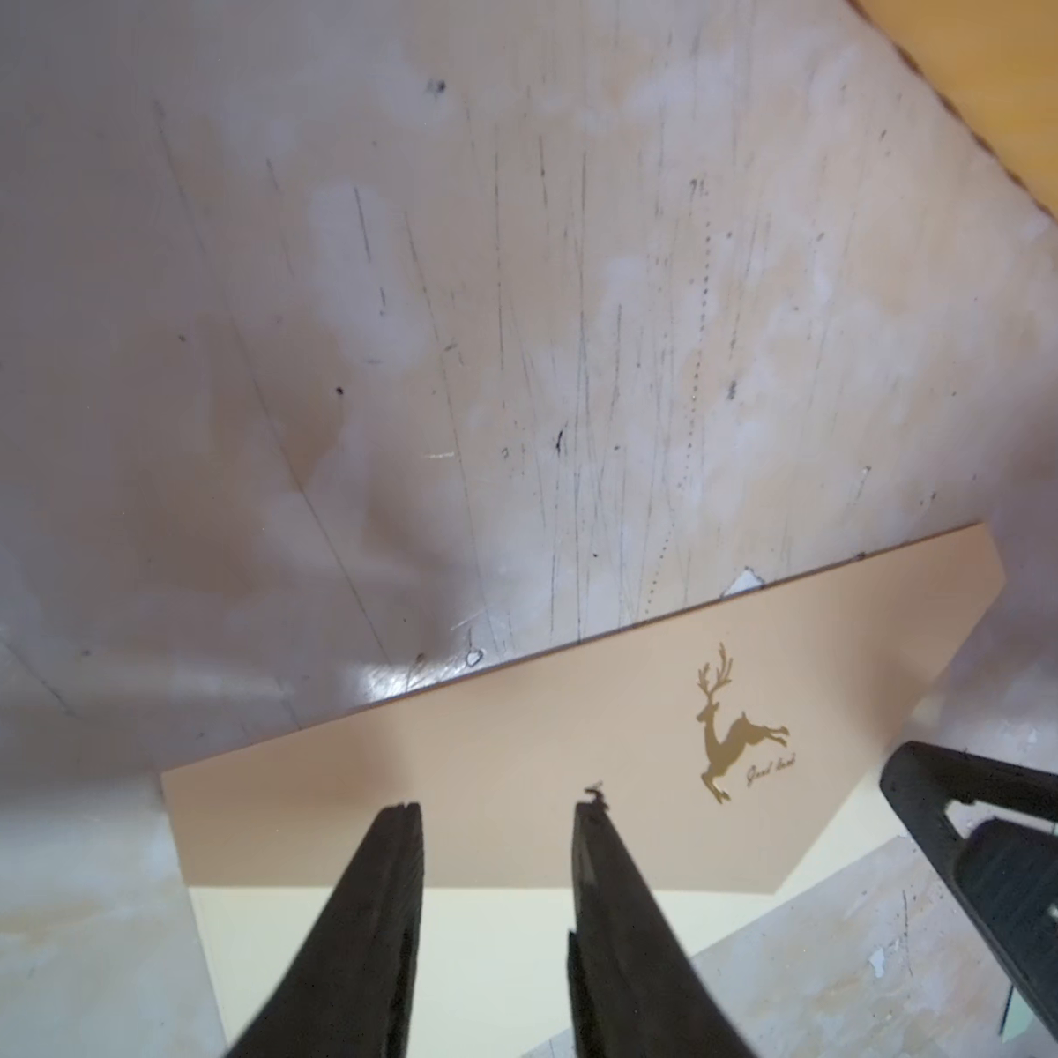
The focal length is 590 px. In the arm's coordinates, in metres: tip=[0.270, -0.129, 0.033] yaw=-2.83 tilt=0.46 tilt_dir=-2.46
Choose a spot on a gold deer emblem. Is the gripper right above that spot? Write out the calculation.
Gold deer emblem: pixel (726, 750)
Where the gripper would land: (434, 749)
Gap right in the picture ≈ 0.081 m
Gap up in the picture ≈ -0.027 m
Picture right, in the arm's axes = (cos(yaw), sin(yaw)) = (cos(-2.83), sin(-2.83)) = (-0.952, -0.307)
Picture up, in the arm's axes = (-sin(yaw), cos(yaw)) = (0.307, -0.952)
Move = gap right × picture right + gap up × picture up = 0.081 × (-0.952, -0.307) + (-0.027) × (0.307, -0.952) = (-0.085, 0.001) m
Target = tip + move = (0.270, -0.129) + (-0.085, 0.001) = (0.185, -0.128) m
Length of the move = √((-0.085)² + 0.001²) = 0.085 m
Lined up (within 0.02 m)? 0.085 ≥ 0.02, so no
